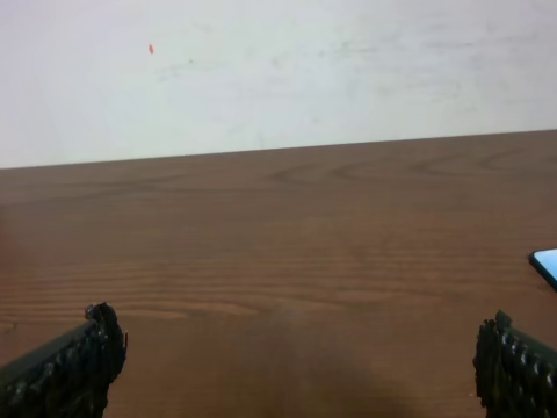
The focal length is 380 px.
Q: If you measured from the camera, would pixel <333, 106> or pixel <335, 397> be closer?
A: pixel <335, 397>
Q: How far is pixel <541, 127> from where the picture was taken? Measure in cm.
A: approx. 58.1 cm
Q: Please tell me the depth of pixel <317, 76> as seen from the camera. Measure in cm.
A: approx. 55.0 cm
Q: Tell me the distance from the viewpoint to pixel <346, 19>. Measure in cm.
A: approx. 51.0 cm
